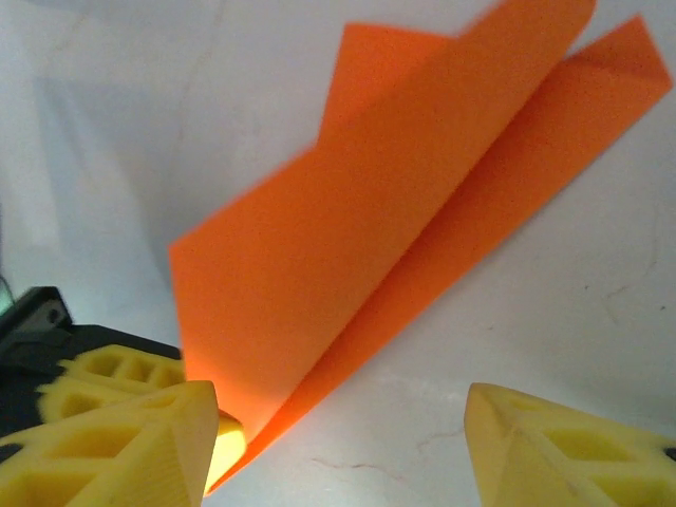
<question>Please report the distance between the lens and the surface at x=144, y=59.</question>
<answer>Roughly 7.6 inches from the viewpoint.</answer>
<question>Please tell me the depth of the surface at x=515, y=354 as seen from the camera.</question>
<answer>I'd say 4.1 inches.</answer>
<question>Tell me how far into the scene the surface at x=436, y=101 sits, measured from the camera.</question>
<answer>Somewhere near 4.0 inches.</answer>
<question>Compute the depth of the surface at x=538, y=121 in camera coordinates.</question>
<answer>Estimated at 3.6 inches.</answer>
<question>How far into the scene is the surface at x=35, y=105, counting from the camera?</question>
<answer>Somewhere near 11.8 inches.</answer>
